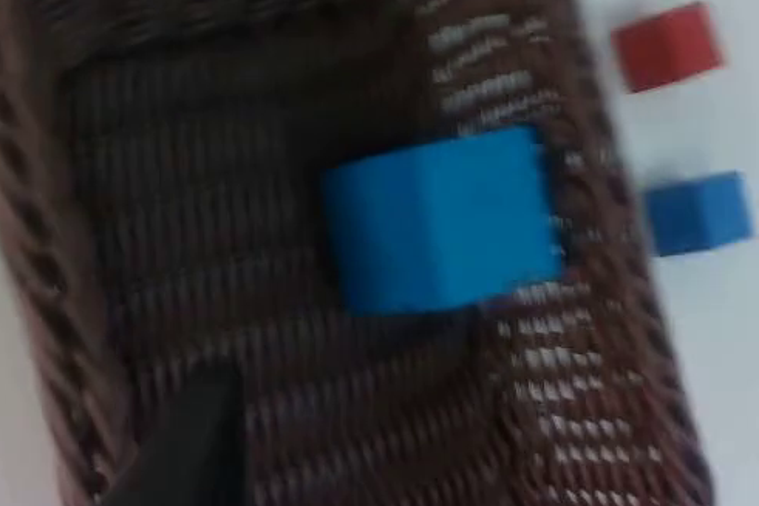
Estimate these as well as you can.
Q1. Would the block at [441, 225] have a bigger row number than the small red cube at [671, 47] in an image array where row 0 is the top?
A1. yes

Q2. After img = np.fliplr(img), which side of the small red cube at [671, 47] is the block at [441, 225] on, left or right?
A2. right

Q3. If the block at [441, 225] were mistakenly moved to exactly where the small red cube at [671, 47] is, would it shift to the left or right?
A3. right

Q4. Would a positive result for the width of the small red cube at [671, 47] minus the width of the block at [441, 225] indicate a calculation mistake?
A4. yes

